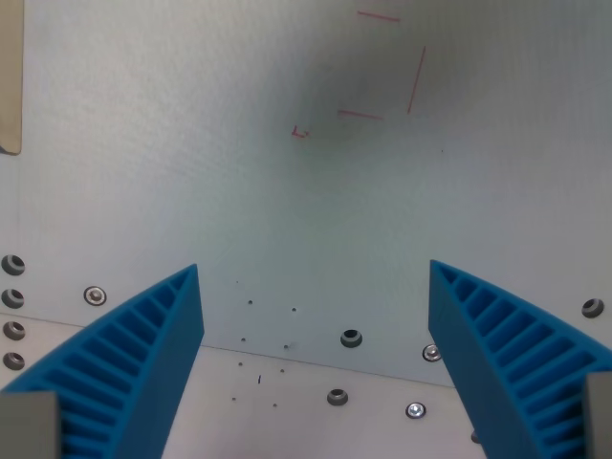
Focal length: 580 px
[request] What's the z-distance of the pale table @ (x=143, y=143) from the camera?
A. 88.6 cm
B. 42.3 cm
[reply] B
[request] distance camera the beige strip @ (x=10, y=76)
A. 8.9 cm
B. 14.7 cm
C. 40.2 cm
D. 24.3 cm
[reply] C
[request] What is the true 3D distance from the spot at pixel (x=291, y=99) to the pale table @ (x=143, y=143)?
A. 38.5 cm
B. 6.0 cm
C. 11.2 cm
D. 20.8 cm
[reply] C
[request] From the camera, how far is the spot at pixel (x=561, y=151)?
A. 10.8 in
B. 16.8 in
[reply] B
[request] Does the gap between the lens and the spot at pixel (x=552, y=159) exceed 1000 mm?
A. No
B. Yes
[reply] A
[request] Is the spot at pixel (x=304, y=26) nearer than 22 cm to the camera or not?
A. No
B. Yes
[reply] A
